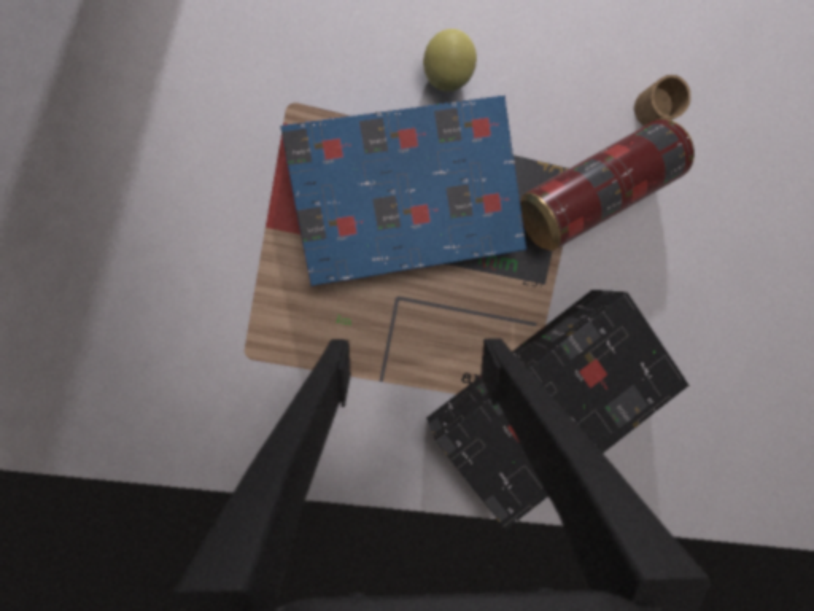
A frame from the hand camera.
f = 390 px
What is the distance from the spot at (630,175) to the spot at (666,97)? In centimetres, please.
11 cm
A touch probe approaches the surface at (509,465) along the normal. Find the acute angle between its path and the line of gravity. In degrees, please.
0 degrees
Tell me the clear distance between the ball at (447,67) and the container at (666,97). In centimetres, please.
15 cm
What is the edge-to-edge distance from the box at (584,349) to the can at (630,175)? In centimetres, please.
5 cm
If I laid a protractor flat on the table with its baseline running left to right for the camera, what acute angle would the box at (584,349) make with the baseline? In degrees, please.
37 degrees
